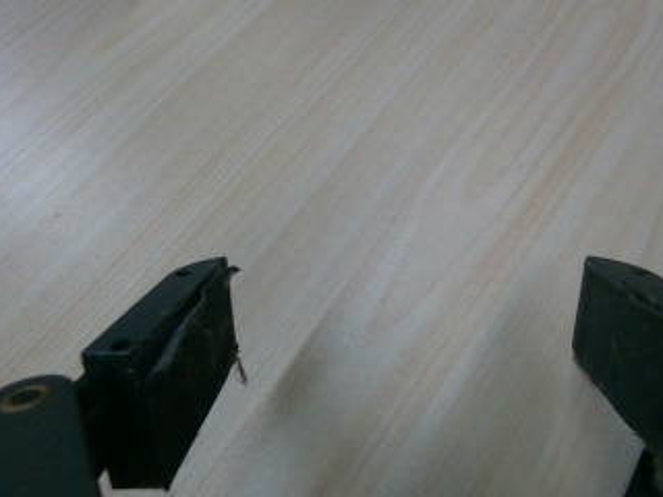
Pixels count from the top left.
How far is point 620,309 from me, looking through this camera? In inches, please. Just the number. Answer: 3.0
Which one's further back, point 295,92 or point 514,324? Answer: point 295,92
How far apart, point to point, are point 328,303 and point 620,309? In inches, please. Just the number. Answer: 3.0
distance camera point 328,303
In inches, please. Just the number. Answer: 5.2
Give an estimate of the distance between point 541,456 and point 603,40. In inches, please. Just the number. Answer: 5.7
